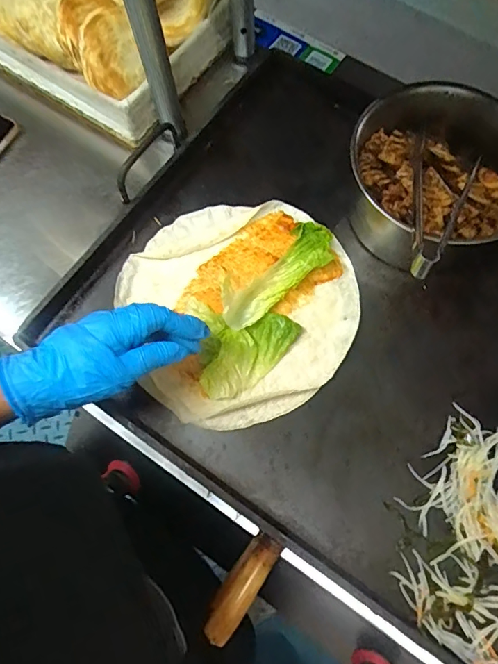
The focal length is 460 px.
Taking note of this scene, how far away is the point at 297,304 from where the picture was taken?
1.681 ft

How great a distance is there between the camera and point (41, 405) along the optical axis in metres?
0.363

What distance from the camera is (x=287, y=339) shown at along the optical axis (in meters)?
0.490

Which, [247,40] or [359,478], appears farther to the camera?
[247,40]

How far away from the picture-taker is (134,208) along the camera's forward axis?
1.797ft

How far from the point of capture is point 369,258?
1.775 feet

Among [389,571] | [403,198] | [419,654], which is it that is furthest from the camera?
[419,654]

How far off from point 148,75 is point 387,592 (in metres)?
0.604

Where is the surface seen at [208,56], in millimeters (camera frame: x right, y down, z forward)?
(-62, -425, 686)

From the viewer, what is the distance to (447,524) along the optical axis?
0.445 metres

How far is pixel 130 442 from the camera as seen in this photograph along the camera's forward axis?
2.305 feet

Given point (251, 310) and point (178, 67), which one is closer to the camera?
point (251, 310)

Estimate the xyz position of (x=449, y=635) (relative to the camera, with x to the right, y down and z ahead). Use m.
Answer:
(0.180, 0.272, 0.419)

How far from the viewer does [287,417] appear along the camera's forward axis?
47.6 cm

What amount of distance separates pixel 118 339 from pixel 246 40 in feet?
1.764

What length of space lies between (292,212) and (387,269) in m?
0.136

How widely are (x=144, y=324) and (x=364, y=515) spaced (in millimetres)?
280

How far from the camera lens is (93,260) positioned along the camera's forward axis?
1.752 feet

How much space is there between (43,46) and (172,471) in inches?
31.50

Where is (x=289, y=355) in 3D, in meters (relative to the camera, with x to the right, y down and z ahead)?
(0.044, 0.025, 0.492)

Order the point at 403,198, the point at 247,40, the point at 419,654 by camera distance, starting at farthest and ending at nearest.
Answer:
the point at 247,40
the point at 419,654
the point at 403,198

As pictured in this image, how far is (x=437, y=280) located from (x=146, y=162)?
409mm
